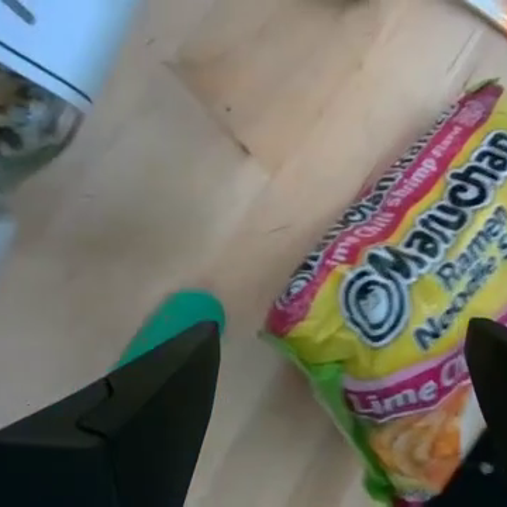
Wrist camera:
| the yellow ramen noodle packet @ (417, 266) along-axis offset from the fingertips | 3 centimetres |
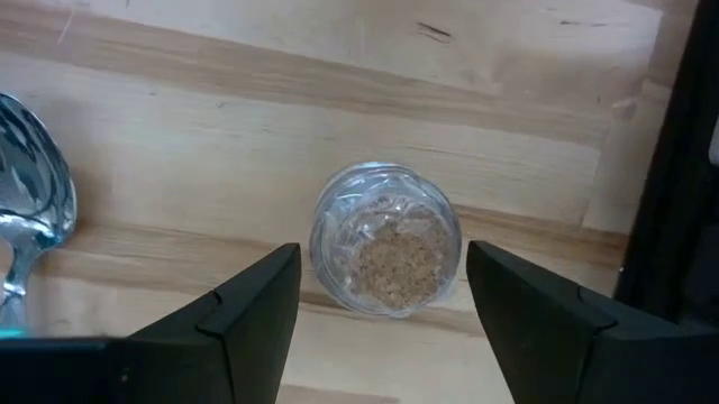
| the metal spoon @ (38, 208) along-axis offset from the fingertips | 2 centimetres |
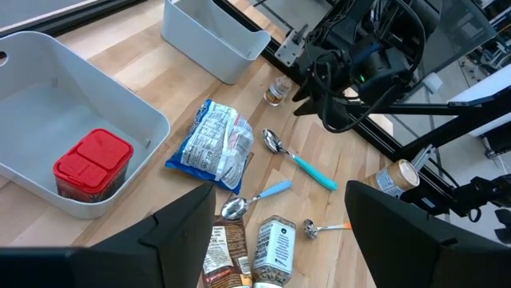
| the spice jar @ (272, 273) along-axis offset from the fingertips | 16 centimetres |
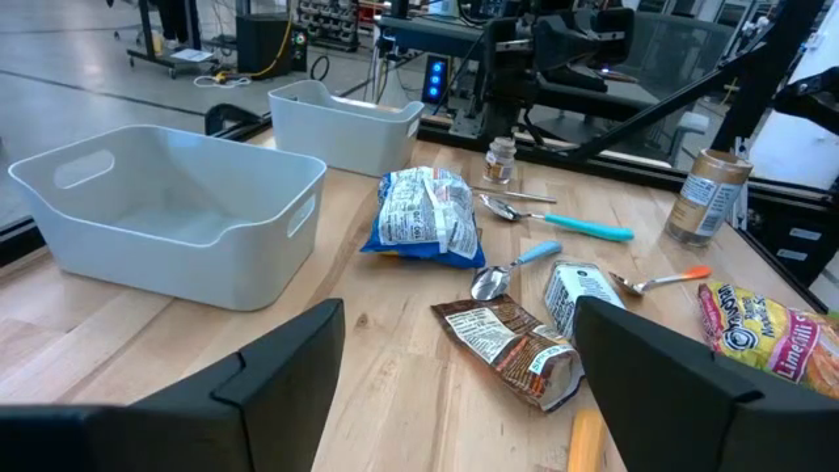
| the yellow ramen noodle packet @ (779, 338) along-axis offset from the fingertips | 17 centimetres |
